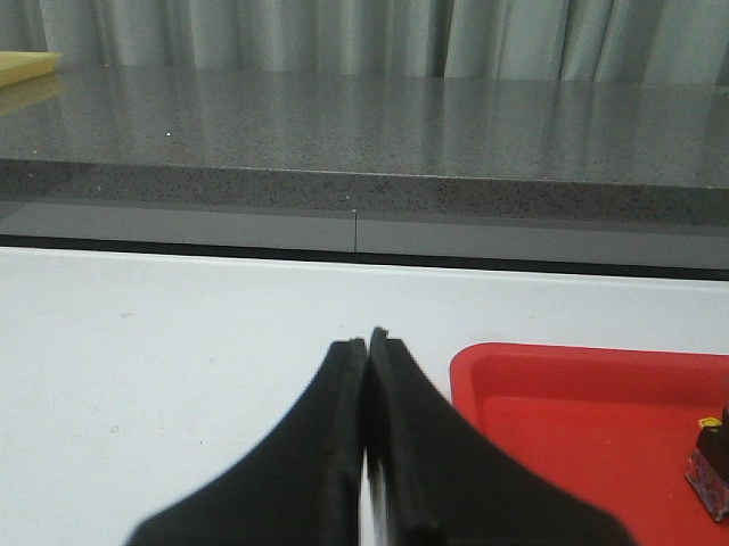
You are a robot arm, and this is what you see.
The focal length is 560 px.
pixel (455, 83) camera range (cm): 101.1
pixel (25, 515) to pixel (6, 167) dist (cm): 37.6
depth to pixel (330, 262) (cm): 58.5
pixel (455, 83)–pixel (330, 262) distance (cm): 56.4
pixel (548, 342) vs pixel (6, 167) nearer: pixel (548, 342)
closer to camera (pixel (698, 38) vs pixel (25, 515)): pixel (25, 515)
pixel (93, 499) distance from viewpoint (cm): 31.0
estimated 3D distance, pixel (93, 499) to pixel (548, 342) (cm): 33.6
